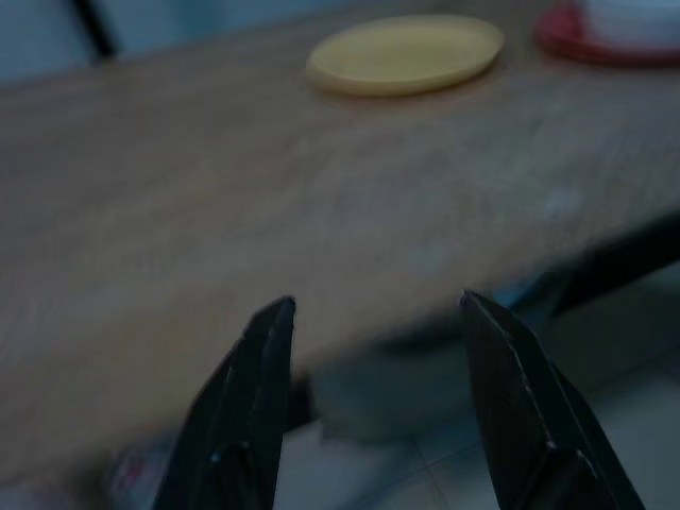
Hey, which is nearer the camera, the spot at pixel (95, 409) or the spot at pixel (472, 163)? Reply in plain English.
Answer: Weighing the spot at pixel (95, 409) against the spot at pixel (472, 163) for camera distance, the nearer is the spot at pixel (95, 409).
Does the camera see the spot at pixel (329, 279) at a greater distance than the spot at pixel (310, 136)?
Answer: No
Estimate the extra distance from the camera to the spot at pixel (141, 286) compared with the spot at pixel (66, 400). Reply in plain English.
Answer: From the viewpoint, the spot at pixel (141, 286) is farther than the spot at pixel (66, 400) by approximately 0.054 m.
Give the depth of the spot at pixel (615, 383) relative to the camera. Reply in plain English.
Answer: The z-distance from the camera to the spot at pixel (615, 383) is 0.865 m.
If you stretched a string from the spot at pixel (66, 400) straight to the spot at pixel (141, 286), how long would it be? Reply in plain English.
Answer: Taking depth into account, the spot at pixel (66, 400) and the spot at pixel (141, 286) are 0.073 m apart.
If I drew a straight line from the spot at pixel (472, 163) to the spot at pixel (95, 409), how long would it be? Reply in plain English.
Answer: The Euclidean distance from the spot at pixel (472, 163) to the spot at pixel (95, 409) measures 0.268 m.
Please determine how far apart the spot at pixel (310, 136) and the spot at pixel (329, 279) are. Reply in plain English.
Answer: The direct distance between the spot at pixel (310, 136) and the spot at pixel (329, 279) works out to 0.182 m.
